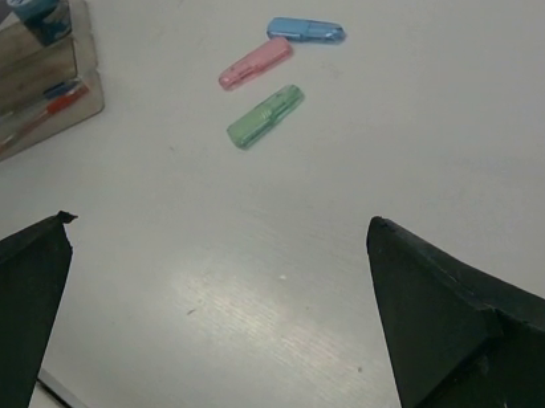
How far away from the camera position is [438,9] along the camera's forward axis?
0.52 meters

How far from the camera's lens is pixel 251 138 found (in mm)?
507

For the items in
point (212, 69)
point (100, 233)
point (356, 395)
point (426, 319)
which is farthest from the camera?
point (212, 69)

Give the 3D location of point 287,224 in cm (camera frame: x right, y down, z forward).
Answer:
(1.2, 1.7, 45.8)

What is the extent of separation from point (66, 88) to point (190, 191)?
0.804 feet

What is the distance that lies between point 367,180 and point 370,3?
219 millimetres

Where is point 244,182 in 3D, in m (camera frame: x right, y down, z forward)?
(-0.027, -0.021, 0.490)

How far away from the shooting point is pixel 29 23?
2.112 ft

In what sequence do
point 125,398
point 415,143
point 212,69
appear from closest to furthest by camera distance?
point 125,398
point 415,143
point 212,69

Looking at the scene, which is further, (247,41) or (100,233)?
(247,41)

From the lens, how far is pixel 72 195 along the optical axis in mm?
544

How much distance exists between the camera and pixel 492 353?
8.1 centimetres

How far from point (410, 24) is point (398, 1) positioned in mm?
37

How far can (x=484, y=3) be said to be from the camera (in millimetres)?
511

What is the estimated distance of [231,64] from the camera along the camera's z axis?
56.8cm

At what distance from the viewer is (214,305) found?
1.449 ft

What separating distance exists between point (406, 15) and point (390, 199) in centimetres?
21.4

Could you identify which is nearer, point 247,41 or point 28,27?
point 247,41

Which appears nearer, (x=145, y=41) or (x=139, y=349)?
(x=139, y=349)

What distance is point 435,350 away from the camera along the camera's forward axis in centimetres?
10.4

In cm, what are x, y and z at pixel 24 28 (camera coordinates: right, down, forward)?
(-33.6, -23.8, 66.6)

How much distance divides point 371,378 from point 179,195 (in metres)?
0.24

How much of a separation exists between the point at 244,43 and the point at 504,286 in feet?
1.72
